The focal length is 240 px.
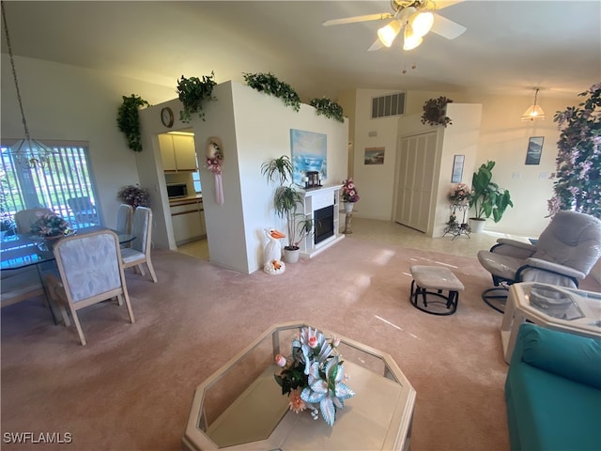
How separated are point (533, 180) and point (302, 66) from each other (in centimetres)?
526

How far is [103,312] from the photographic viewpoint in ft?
8.70

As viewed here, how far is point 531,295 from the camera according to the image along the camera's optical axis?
190 centimetres

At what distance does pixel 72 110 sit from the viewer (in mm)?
3809

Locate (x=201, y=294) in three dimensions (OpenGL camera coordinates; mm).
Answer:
(-1200, -836, -2953)

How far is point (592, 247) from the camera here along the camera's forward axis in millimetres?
2172

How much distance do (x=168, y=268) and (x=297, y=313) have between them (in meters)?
2.32

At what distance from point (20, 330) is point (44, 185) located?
2.40 metres

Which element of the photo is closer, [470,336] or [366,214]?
[470,336]

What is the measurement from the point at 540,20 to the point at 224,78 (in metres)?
4.51

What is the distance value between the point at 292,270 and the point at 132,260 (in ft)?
6.65

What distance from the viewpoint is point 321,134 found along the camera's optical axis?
452cm

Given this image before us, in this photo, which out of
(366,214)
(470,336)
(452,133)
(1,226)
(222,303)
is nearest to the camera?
(470,336)

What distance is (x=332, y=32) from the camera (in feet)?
10.6

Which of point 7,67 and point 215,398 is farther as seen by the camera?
point 7,67

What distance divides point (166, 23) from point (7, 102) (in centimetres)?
243

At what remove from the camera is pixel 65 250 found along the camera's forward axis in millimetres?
1973

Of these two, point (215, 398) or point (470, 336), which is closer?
point (215, 398)

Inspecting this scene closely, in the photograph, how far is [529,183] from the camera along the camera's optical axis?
5109 mm

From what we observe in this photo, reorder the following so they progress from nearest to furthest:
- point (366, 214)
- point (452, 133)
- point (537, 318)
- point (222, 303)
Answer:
point (537, 318) < point (222, 303) < point (452, 133) < point (366, 214)

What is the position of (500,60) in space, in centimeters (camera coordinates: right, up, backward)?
(267, 219, -325)

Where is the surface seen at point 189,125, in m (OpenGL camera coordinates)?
(-1.61, 1.45, -3.53)

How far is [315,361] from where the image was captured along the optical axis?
1.16 metres
